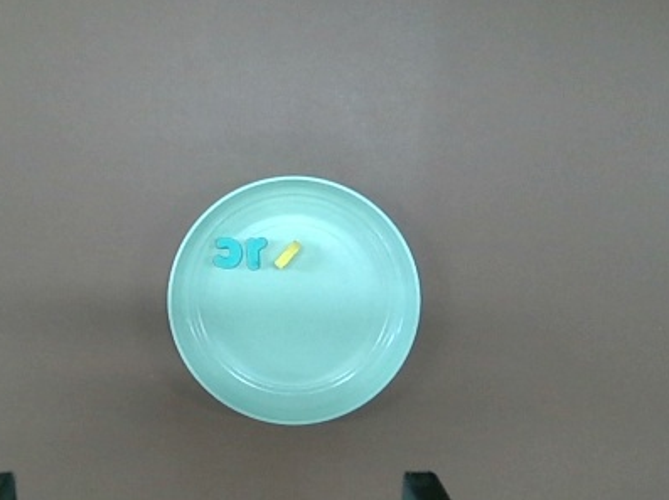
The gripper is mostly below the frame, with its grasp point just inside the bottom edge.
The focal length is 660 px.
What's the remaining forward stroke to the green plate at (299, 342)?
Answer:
Roughly 36.6 cm.
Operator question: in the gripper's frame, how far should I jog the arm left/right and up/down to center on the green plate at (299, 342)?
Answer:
The gripper should go 4.7 cm to the right and 5.4 cm down.
